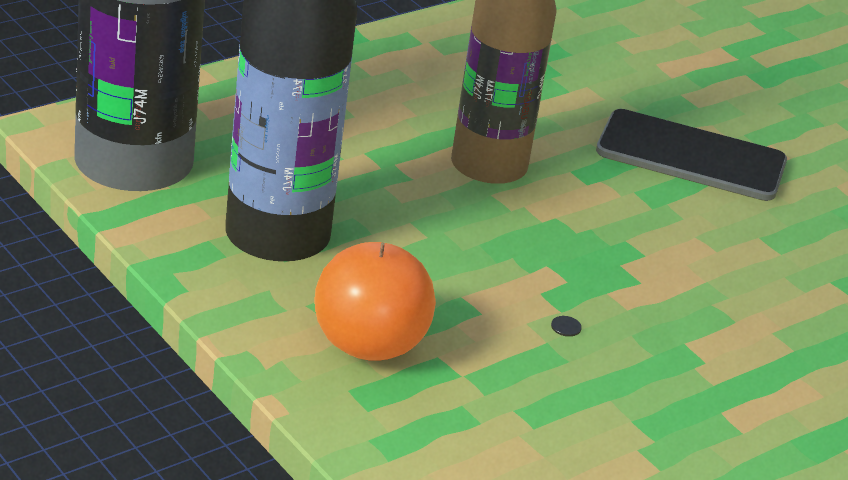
Input: What distance separates the coin located at column 566, row 326 from the camera, in centimeters? Number only.
Output: 141
Input: How far would I have to move to get from the coin located at column 566, row 326 to the phone located at column 692, row 154 in a straight line, in centimeters? Number only.
Output: 26
Input: What's the z-distance of the phone located at column 692, row 154 from the camera, in centimeters? Number only.
Output: 160
